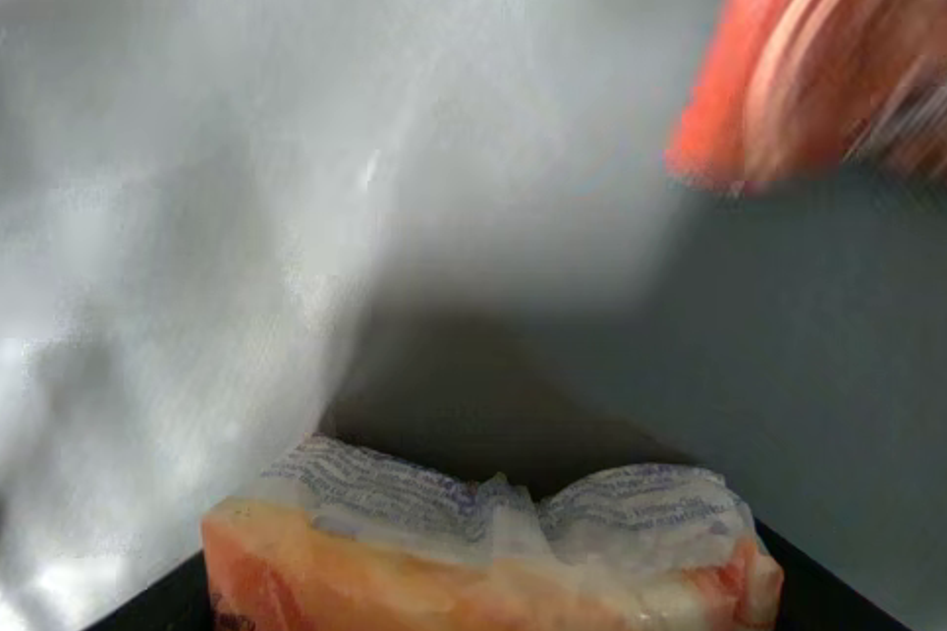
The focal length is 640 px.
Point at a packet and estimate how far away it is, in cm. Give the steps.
Pixel: (386, 567)
Edges: (205, 552), (761, 552)
Size in the image = 761 - 205 = 556 px
Physical size: about 6.0 cm
Distance = focal length * physical size / size in the image = 640 * 6.0 / 556 = 6.9 cm
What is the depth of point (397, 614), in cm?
6.3
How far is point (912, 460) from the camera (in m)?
0.09
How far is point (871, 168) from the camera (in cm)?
8.0
